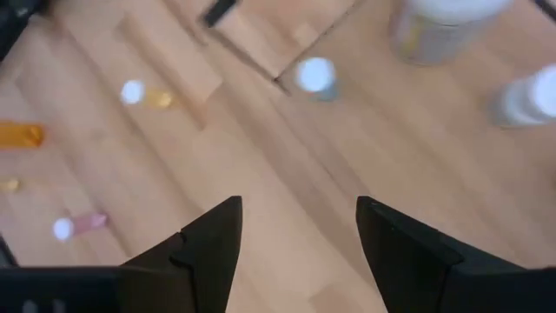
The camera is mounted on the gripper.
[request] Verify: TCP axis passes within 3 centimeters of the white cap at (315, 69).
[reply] No
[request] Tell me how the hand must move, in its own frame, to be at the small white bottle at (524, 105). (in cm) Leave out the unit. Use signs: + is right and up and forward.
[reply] (15.8, 2.4, 9.3)
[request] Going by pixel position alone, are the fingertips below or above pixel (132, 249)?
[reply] Above
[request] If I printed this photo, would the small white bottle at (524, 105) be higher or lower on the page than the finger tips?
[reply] Higher
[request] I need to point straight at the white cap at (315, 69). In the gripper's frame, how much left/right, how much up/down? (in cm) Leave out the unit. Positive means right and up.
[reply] (2.1, 4.5)
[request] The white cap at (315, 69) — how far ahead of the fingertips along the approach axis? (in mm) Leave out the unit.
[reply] 132
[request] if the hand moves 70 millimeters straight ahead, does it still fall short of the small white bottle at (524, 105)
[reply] Yes
